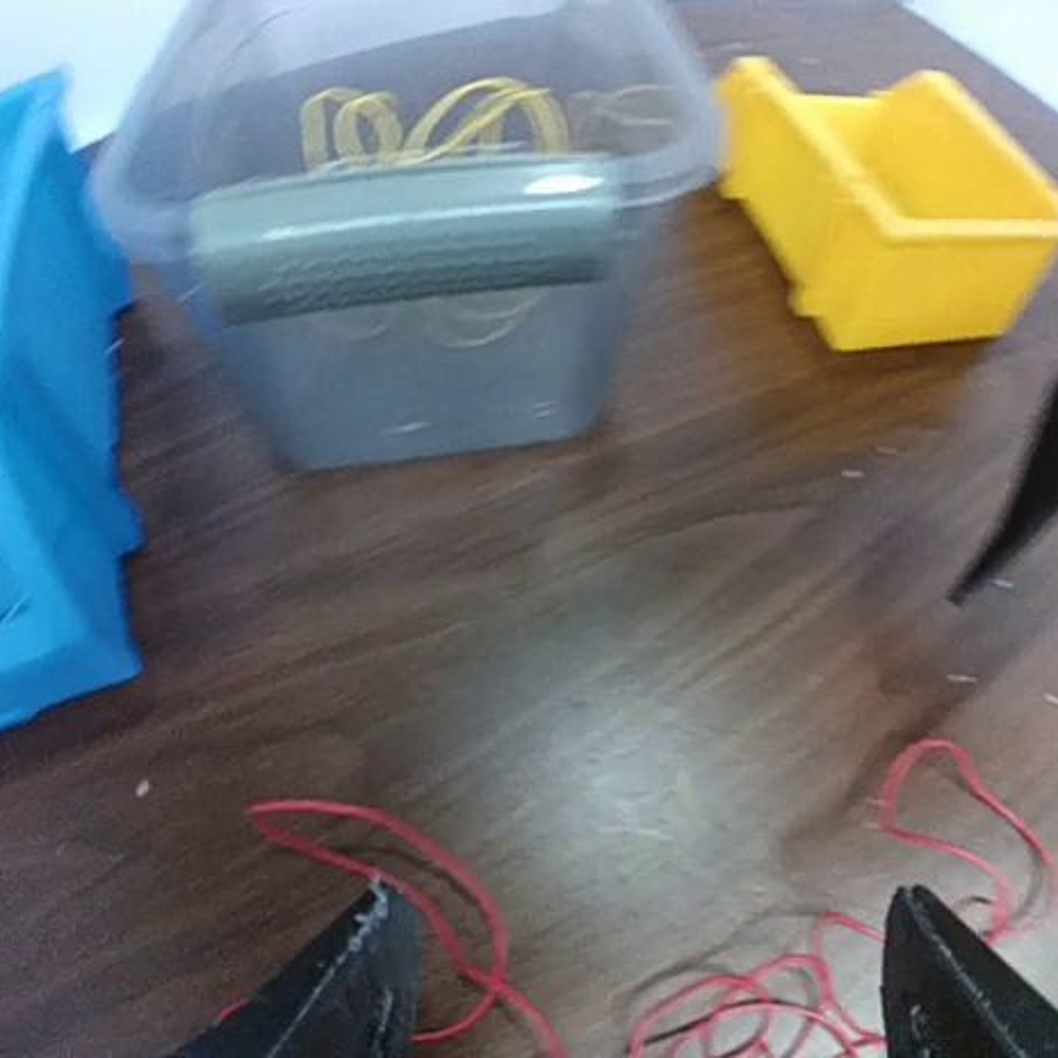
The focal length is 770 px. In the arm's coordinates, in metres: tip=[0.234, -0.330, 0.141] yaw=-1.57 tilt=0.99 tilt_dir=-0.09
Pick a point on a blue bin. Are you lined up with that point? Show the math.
Blue bin: pixel (17, 527)
Spot straight below the gripper: (586, 946)
Error right in the picture ~ -0.156 m
Error up in the picture ~ 0.074 m
Picture right, in the arm's axes = (cos(yaw), sin(yaw)) = (cos(-1.57), sin(-1.57)) = (0.001, -1.000)
Picture up, in the arm's axes = (-sin(yaw), cos(yaw)) = (1.000, 0.001)
Move = error right * picture right + error up * picture up = -0.156 * (0.001, -1.000) + 0.074 * (1.000, 0.001) = (0.074, 0.156) m
Target = tip + move = (0.234, -0.330) + (0.074, 0.156) = (0.308, -0.174) m
Length of the move = sqrt(0.074**2 + 0.156**2) = 0.173 m
Lined up (within 0.02 m)? 0.173 >= 0.02, so no
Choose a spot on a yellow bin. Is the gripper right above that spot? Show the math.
Yellow bin: pixel (913, 224)
Spot straight below the gripper: (586, 946)
Error right in the picture ~ 0.104 m
Error up in the picture ~ 0.233 m
Picture right, in the arm's axes = (cos(yaw), sin(yaw)) = (cos(-1.57), sin(-1.57)) = (0.001, -1.000)
Picture up, in the arm's axes = (-sin(yaw), cos(yaw)) = (1.000, 0.001)
Move = error right * picture right + error up * picture up = 0.104 * (0.001, -1.000) + 0.233 * (1.000, 0.001) = (0.233, -0.104) m
Target = tip + move = (0.234, -0.330) + (0.233, -0.104) = (0.467, -0.434) m
Length of the move = sqrt(0.233**2 + (-0.104)**2) = 0.255 m
Lined up (within 0.02 m)? 0.255 >= 0.02, so no
